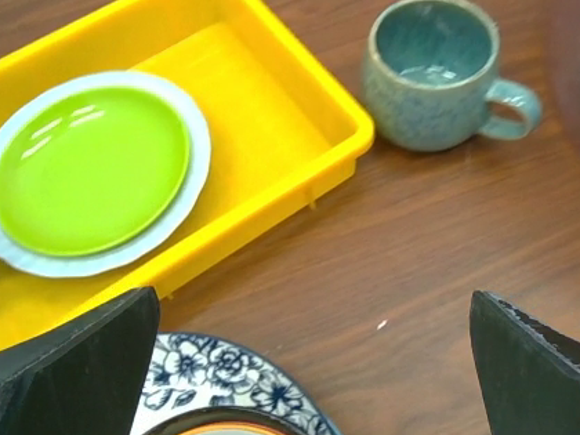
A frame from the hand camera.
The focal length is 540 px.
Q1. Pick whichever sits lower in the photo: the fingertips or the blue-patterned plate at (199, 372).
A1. the blue-patterned plate at (199, 372)

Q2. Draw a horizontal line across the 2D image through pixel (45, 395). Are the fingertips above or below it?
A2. above

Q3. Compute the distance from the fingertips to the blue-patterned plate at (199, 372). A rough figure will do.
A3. 207 mm

